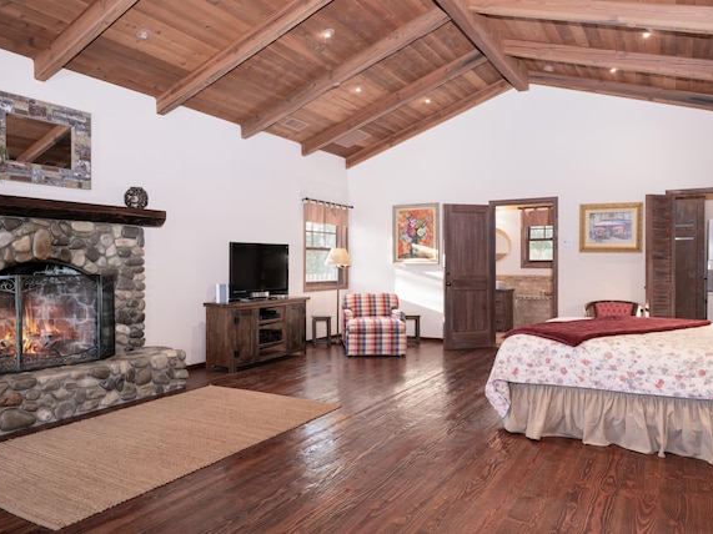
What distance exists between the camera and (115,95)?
5127 mm

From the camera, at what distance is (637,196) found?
269 inches

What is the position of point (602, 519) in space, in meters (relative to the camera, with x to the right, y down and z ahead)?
(1.13, 1.16, 2.50)

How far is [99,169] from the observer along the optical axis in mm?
5004

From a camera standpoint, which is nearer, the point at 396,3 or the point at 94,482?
the point at 94,482

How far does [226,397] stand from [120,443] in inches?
50.4

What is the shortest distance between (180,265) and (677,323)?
15.4 feet

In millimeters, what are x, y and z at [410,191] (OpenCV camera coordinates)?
(817, -1152, 8268)

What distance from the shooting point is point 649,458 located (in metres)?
3.30

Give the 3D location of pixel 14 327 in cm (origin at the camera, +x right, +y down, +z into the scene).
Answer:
(-266, 47, 415)

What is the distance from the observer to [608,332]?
12.1 ft

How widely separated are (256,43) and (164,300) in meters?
2.74

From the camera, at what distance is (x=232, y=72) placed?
5461mm

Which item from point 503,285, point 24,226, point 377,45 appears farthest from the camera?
point 503,285

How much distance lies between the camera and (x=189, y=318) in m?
5.95

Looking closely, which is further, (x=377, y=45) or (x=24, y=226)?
(x=377, y=45)

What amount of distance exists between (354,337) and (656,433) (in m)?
3.84

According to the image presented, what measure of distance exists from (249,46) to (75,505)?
3.73 m

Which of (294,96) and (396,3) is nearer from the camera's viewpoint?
(396,3)

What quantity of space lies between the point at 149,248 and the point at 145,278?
31cm

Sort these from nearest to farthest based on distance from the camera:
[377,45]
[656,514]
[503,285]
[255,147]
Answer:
1. [656,514]
2. [377,45]
3. [255,147]
4. [503,285]

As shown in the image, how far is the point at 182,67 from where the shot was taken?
5082 mm

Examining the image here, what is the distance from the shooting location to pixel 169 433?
12.1 feet
